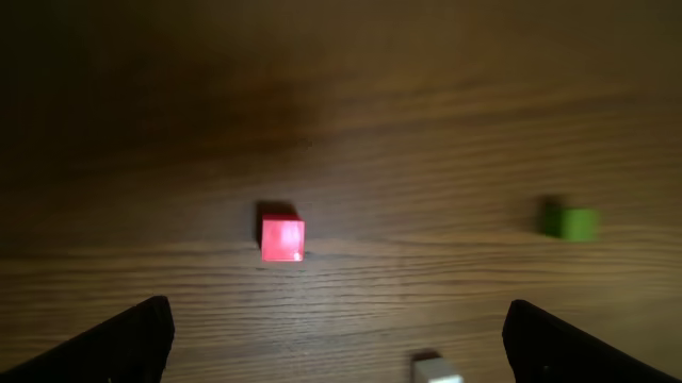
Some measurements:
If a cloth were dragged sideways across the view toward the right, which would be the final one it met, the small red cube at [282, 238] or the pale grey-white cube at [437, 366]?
the pale grey-white cube

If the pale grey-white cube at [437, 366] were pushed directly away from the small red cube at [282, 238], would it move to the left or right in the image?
right

